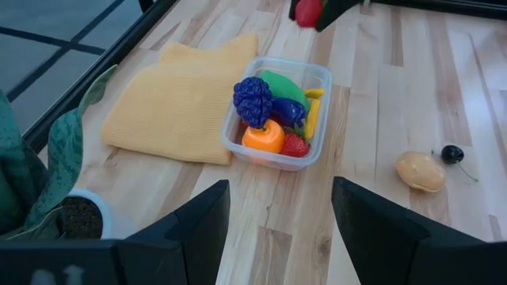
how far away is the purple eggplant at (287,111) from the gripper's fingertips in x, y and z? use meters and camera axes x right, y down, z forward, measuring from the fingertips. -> (0.031, -0.063, 0.219)
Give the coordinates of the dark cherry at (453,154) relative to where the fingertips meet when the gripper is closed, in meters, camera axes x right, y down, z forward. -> (0.248, -0.007, 0.223)
